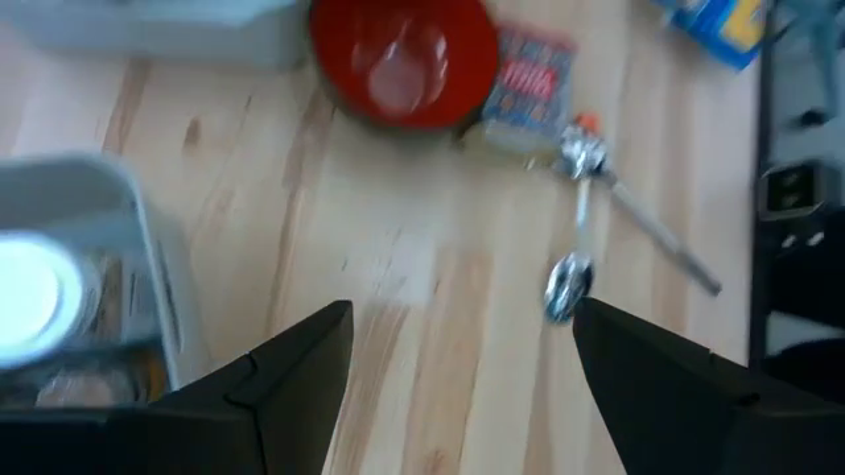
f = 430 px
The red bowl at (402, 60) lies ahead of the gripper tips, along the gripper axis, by 0.205 metres.
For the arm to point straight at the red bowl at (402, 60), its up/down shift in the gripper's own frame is 0.072 metres up.
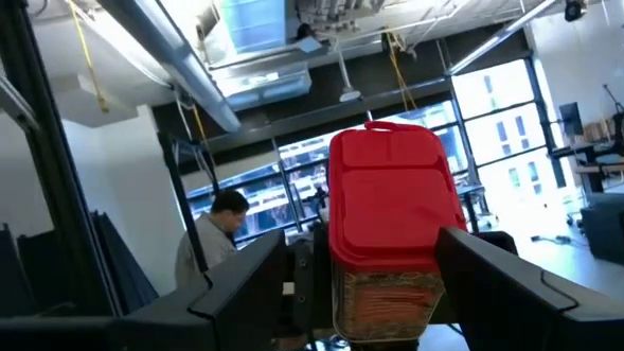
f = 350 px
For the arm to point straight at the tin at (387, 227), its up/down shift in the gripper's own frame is 0.011 metres up.
